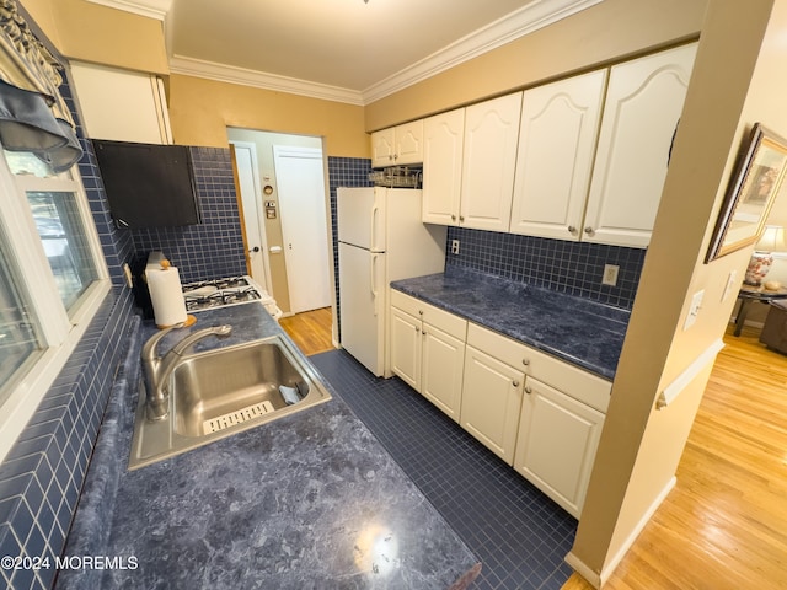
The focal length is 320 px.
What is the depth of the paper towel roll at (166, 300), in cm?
159.7
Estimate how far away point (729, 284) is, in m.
1.295
